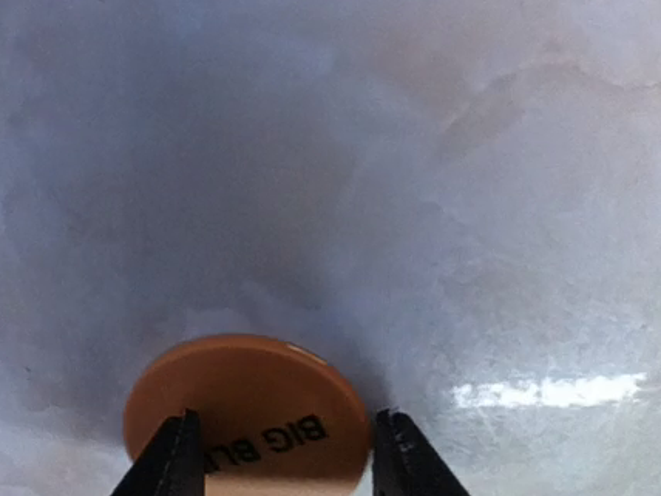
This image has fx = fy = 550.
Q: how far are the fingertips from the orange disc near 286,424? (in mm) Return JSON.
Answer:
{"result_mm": 5}
